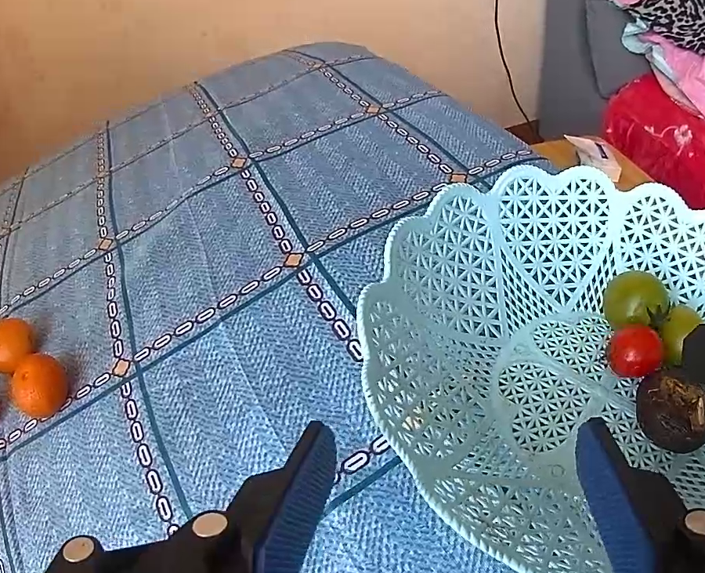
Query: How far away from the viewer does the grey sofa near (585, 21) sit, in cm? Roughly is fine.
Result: Its depth is about 118 centimetres.
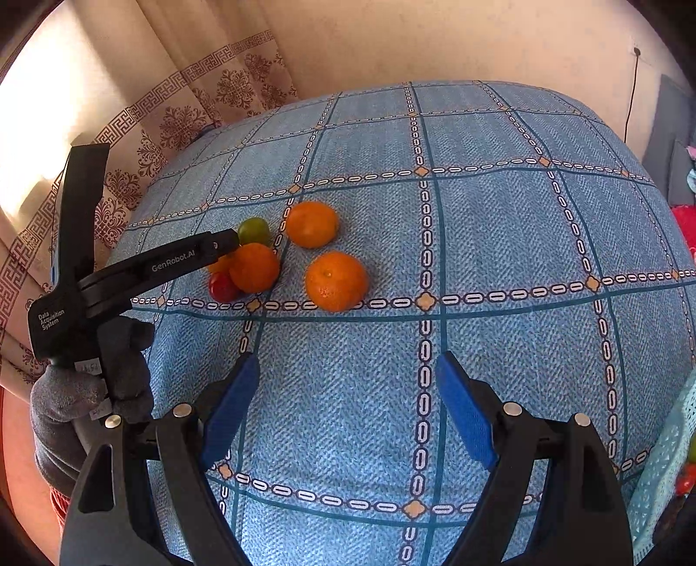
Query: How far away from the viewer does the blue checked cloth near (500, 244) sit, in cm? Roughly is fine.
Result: Its depth is about 17 centimetres.
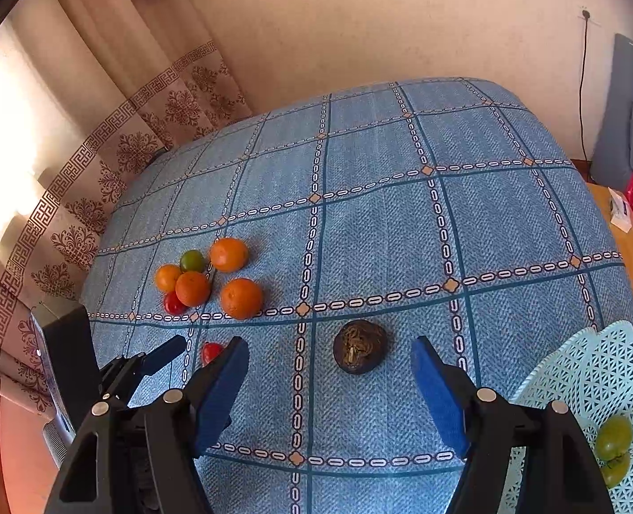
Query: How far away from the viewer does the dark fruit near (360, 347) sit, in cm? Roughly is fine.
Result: Its depth is about 18 centimetres.
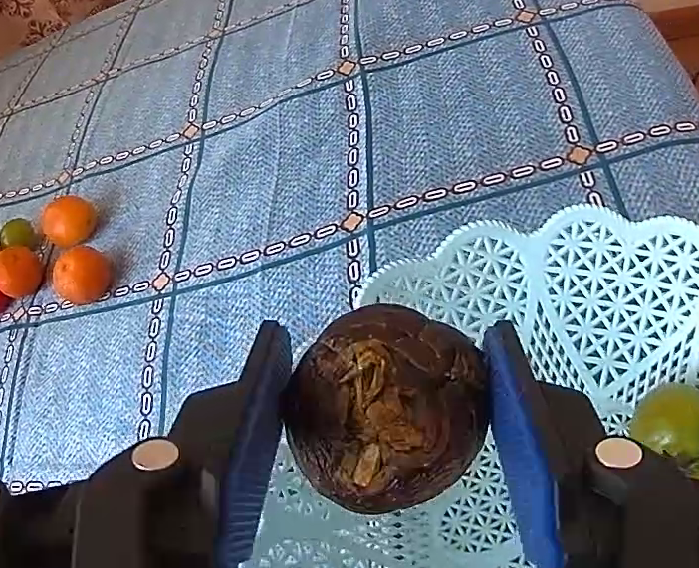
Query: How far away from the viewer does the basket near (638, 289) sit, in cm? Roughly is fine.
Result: Its depth is about 22 centimetres.
